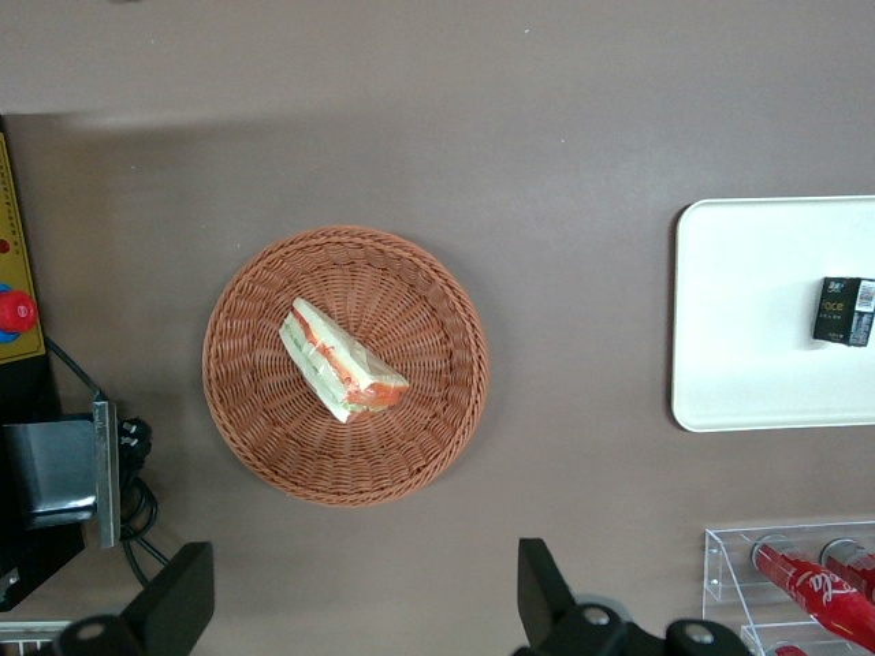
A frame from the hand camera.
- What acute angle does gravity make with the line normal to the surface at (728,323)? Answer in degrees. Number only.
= 0
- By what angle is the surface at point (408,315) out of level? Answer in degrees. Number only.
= 4
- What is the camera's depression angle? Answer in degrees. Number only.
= 83
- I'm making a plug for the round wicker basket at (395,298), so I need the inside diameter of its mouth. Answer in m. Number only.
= 0.272
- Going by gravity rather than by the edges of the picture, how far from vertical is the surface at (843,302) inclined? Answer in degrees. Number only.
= 4
